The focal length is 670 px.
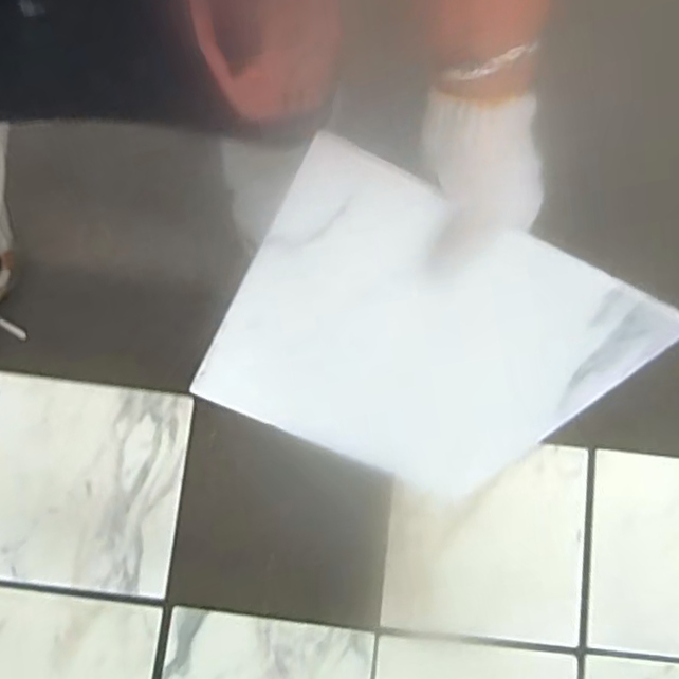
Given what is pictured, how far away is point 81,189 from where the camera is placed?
1.045 m

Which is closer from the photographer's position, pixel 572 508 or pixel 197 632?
pixel 197 632

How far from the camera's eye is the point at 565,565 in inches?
39.70

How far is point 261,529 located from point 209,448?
149 millimetres

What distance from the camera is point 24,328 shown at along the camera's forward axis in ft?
3.376

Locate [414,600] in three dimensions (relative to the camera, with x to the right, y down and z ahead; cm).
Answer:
(11.1, 38.9, 97.7)

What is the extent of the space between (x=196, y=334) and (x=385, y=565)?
0.456m

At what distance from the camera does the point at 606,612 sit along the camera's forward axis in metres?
0.986

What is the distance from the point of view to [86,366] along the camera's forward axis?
1.033m

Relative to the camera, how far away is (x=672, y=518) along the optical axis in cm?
104.0

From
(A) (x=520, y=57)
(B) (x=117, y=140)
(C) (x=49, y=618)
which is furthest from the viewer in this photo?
(B) (x=117, y=140)

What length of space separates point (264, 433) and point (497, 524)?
387 mm

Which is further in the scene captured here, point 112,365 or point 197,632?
point 112,365

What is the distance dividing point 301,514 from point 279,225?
63.7 cm

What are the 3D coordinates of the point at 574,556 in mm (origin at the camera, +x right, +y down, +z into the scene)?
(356, 331, 1012)

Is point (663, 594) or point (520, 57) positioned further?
point (663, 594)

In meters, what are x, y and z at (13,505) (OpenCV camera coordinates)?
(-0.493, 0.250, 0.971)

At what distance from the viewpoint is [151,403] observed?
1.029 metres

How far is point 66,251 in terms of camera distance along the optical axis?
3.447 ft

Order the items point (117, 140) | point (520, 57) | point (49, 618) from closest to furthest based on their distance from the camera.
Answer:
point (520, 57), point (49, 618), point (117, 140)

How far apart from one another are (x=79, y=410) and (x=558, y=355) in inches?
29.36

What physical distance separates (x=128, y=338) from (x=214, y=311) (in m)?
0.147

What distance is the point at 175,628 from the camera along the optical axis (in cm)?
93.5
